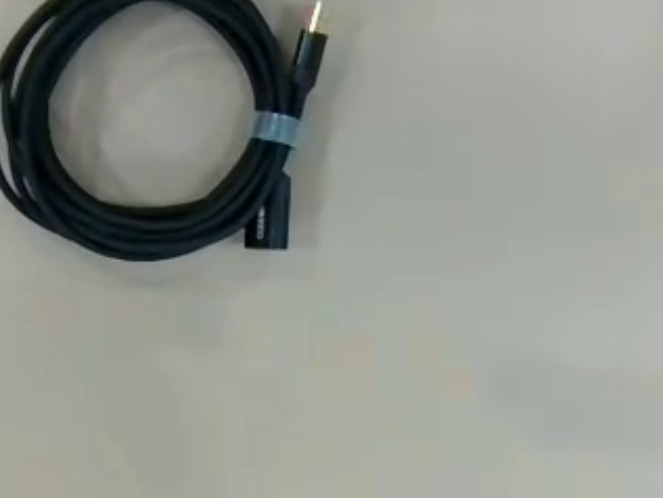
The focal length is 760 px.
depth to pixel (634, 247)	320 millimetres
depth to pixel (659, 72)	317 millimetres
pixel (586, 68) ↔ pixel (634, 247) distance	81 millimetres
